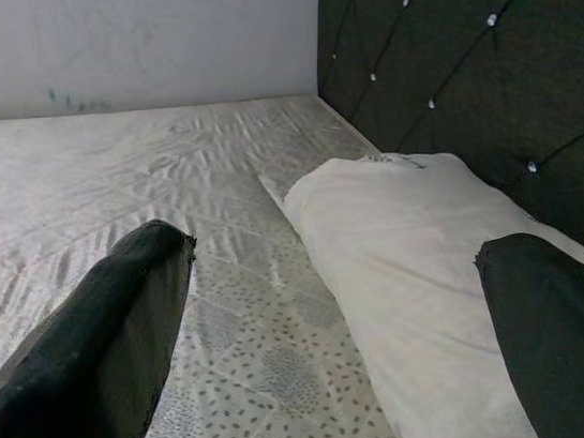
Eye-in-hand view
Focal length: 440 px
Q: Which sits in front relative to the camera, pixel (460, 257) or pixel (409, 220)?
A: pixel (460, 257)
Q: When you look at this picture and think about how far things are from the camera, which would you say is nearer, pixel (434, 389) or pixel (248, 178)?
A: pixel (434, 389)
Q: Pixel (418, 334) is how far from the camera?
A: 44.7 cm
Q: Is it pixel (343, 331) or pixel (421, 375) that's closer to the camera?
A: pixel (421, 375)
